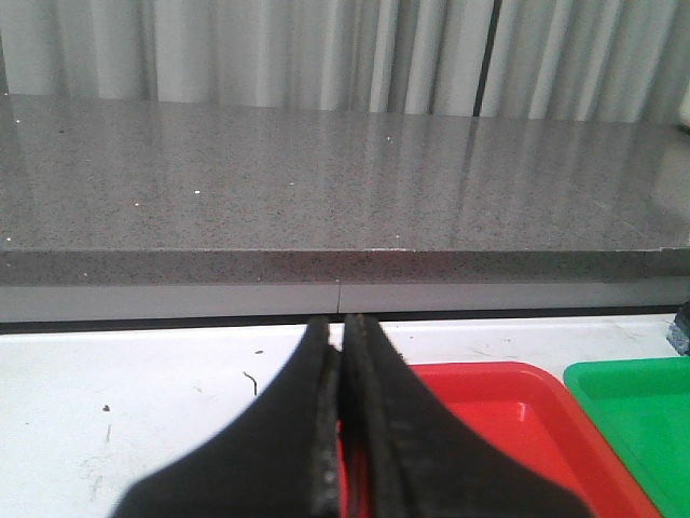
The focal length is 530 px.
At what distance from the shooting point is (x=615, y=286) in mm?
637

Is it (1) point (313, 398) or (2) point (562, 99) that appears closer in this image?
(1) point (313, 398)

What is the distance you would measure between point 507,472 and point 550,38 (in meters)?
1.239

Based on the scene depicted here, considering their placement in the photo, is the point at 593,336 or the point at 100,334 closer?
the point at 100,334

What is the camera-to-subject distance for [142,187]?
67.0cm

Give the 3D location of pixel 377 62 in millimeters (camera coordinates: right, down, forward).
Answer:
(66, -360, 1104)

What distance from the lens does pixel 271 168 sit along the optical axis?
30.72 inches

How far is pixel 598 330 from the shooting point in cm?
63.4

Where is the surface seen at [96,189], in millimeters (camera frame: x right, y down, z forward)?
(-306, -56, 653)

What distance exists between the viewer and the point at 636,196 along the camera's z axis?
0.805 meters

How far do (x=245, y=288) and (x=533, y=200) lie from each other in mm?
431

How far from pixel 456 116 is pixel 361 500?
3.912 feet

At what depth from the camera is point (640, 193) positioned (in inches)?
32.46

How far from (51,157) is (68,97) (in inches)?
14.78

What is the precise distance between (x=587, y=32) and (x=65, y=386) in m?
1.195

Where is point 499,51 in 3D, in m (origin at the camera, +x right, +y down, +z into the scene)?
(0.332, -0.397, 1.149)

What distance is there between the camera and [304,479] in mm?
61

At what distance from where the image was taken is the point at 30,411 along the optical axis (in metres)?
0.452

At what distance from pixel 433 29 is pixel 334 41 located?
21.3cm

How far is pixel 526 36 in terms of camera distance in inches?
45.41

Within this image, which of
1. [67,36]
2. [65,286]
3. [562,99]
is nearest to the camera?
[65,286]

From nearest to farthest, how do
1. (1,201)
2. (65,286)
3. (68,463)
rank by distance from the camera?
(68,463) < (65,286) < (1,201)

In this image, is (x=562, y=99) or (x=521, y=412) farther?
(x=562, y=99)
